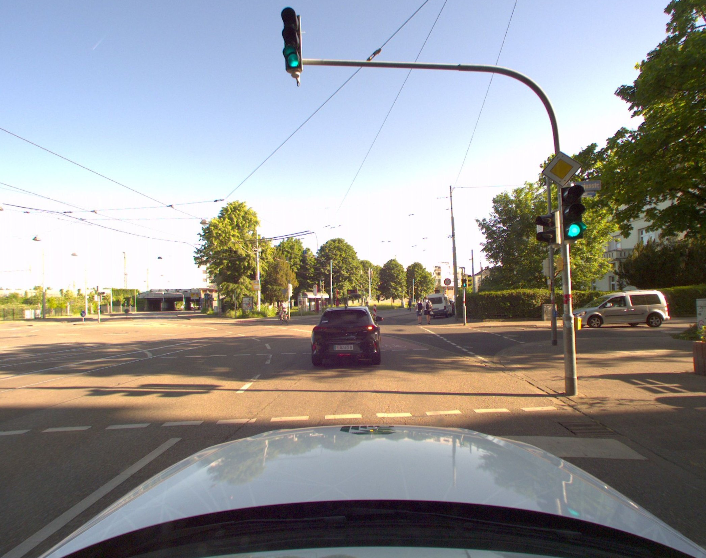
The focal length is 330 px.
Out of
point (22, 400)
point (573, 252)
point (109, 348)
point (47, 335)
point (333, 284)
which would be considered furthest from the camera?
point (333, 284)

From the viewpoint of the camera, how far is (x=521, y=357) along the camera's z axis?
8344mm

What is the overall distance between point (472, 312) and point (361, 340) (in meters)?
16.9

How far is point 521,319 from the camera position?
2084cm

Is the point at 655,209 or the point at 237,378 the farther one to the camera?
the point at 655,209

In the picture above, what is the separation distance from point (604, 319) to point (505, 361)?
1215 centimetres

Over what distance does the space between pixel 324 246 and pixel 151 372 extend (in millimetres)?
53211

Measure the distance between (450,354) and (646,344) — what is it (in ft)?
20.7

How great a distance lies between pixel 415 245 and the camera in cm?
2747

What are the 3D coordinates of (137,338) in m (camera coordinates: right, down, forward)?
(-10.67, 2.93, 16.48)

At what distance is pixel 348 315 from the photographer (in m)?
7.85

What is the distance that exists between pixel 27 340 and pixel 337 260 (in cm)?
4411

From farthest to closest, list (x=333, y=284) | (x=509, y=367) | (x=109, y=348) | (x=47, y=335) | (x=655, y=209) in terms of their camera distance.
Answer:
(x=333, y=284) > (x=47, y=335) > (x=109, y=348) > (x=655, y=209) > (x=509, y=367)

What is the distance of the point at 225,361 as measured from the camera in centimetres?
883

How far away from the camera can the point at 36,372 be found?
797cm

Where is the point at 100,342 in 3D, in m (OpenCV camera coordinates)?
(-11.15, 2.81, 14.74)

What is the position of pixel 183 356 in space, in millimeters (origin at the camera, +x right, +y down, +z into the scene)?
(-5015, 2289, 9799)

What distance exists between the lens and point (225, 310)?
151ft

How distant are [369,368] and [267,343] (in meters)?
6.52

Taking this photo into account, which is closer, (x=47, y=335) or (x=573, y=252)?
(x=47, y=335)

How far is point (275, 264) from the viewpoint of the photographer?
1921 inches

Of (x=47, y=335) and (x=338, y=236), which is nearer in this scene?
(x=47, y=335)

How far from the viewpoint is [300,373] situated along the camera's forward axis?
712cm
